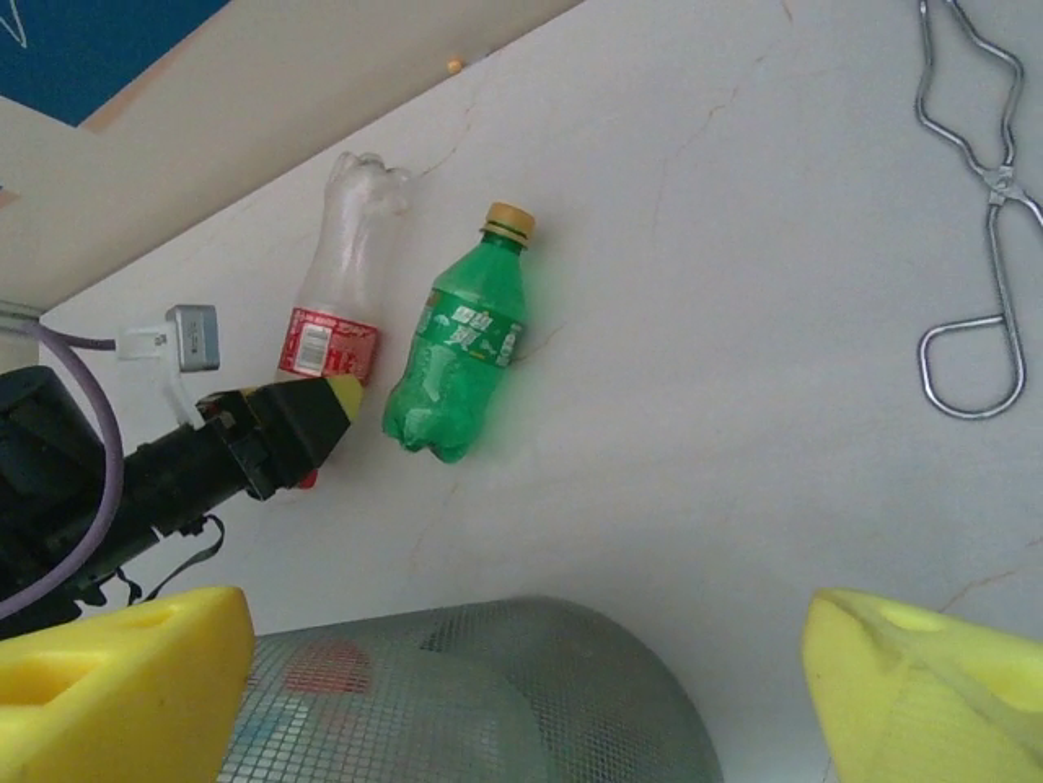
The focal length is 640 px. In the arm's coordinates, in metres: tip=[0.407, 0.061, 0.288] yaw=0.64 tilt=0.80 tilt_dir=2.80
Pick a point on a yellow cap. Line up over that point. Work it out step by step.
Yellow cap: pixel (509, 221)
Spot straight below the gripper: (787, 536)
Offset right in the image ≈ -0.140 m
Offset up in the image ≈ 0.183 m
Image right, in the arm's axes = (cos(yaw), sin(yaw)) = (cos(0.64), sin(0.64)) = (0.802, 0.597)
Image up, in the arm's axes = (-sin(yaw), cos(yaw)) = (-0.597, 0.802)
Move = offset right × image right + offset up × image up = -0.140 × (0.802, 0.597) + 0.183 × (-0.597, 0.802) = (-0.222, 0.063) m
New position = tip + move = (0.407, 0.061) + (-0.222, 0.063) = (0.185, 0.124) m
Length of the move = √((-0.222)² + 0.063²) = 0.231 m
Already lined up (within 0.02 m)? 0.231 ≥ 0.02, so no
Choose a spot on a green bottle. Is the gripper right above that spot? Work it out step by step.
Green bottle: pixel (473, 322)
Spot straight below the gripper: (787, 536)
Offset right in the image ≈ -0.157 m
Offset up in the image ≈ 0.119 m
Image right, in the arm's axes = (cos(yaw), sin(yaw)) = (cos(0.64), sin(0.64)) = (0.802, 0.597)
Image up, in the arm's axes = (-sin(yaw), cos(yaw)) = (-0.597, 0.802)
Move = offset right × image right + offset up × image up = -0.157 × (0.802, 0.597) + 0.119 × (-0.597, 0.802) = (-0.197, 0.002) m
New position = tip + move = (0.407, 0.061) + (-0.197, 0.002) = (0.210, 0.063) m
Length of the move = √((-0.197)² + 0.002²) = 0.197 m
Lined up (within 0.02 m)? 0.197 ≥ 0.02, so no
